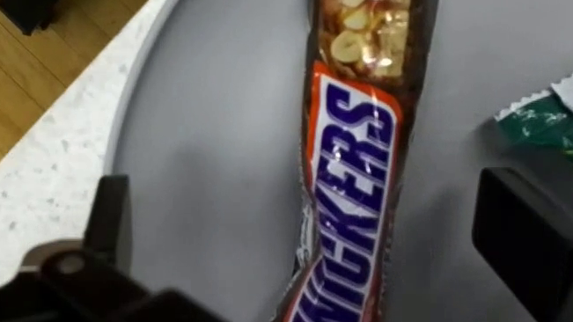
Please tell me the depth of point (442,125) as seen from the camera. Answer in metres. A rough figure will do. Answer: 0.19
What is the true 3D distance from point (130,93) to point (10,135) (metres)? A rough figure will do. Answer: 1.01
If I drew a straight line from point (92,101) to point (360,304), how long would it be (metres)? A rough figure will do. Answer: 0.10
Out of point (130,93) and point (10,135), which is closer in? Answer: point (130,93)
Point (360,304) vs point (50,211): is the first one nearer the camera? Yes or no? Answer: Yes
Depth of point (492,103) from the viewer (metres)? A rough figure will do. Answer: 0.19
